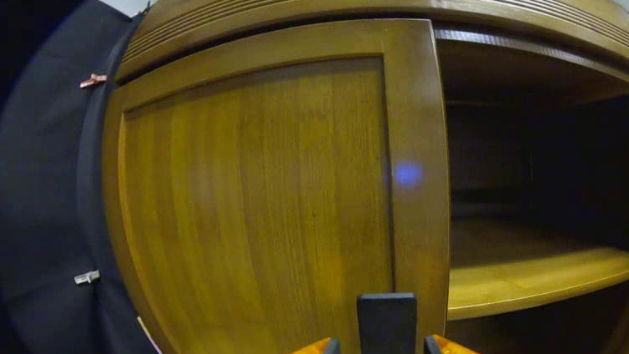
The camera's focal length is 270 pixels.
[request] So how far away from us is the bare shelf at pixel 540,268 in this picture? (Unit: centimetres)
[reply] 16.8 cm
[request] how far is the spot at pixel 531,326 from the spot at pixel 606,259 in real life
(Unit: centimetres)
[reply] 34.5 cm
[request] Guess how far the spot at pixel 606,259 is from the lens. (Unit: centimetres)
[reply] 13.4 cm
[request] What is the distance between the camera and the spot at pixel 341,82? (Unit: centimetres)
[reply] 15.3 cm
